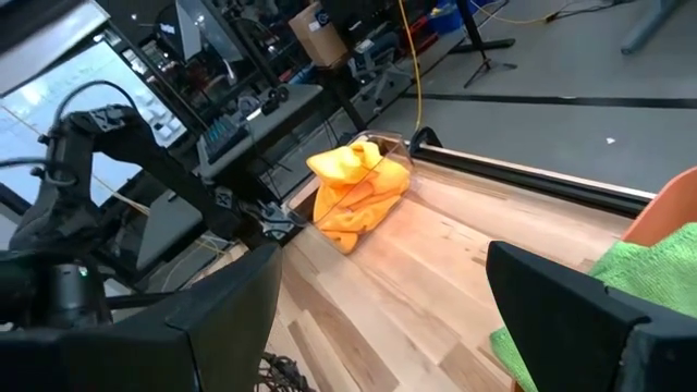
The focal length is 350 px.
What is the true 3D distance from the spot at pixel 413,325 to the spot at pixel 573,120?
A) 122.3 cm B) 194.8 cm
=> B)
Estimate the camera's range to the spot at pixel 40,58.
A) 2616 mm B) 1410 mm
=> A)
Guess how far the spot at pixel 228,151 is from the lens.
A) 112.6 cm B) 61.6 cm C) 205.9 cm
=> A)
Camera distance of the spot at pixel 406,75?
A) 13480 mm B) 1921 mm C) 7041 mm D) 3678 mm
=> D)
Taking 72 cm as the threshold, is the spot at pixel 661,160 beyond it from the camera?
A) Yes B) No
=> A)
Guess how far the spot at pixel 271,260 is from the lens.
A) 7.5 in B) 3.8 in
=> B)
